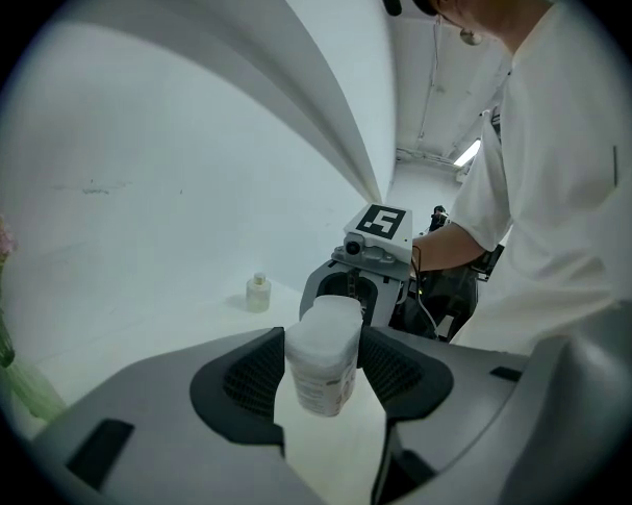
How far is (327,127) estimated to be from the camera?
658 millimetres

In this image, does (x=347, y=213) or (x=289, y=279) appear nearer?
(x=289, y=279)

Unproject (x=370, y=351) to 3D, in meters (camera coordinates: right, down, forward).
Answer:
(0.032, 0.060, 0.082)

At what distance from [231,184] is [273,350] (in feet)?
1.42

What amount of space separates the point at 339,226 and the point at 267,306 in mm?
995

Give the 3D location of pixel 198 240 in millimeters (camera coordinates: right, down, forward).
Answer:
(-292, -30, 341)

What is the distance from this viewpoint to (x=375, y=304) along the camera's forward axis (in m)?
0.15

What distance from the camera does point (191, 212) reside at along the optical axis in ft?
1.00

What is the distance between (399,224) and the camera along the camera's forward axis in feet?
0.58

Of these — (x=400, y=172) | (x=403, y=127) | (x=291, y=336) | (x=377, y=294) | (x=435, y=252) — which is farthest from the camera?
(x=400, y=172)

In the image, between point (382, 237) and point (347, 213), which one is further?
point (347, 213)

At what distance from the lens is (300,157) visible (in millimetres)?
589

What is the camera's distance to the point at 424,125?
1.93 metres

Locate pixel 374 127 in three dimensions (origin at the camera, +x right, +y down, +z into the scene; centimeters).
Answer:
(39.2, -85.9, 86.1)

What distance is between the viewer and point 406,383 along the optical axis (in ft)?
0.18

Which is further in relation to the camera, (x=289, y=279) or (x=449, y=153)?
(x=449, y=153)

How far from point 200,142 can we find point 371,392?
25.21 inches

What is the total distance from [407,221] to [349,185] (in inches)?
46.67

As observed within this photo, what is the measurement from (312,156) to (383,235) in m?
0.66

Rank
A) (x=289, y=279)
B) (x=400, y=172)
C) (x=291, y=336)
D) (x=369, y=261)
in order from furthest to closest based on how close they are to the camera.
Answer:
(x=400, y=172) > (x=289, y=279) > (x=369, y=261) > (x=291, y=336)

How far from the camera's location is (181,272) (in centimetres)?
31.7

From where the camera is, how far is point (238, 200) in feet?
1.36

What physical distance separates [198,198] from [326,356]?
0.41m
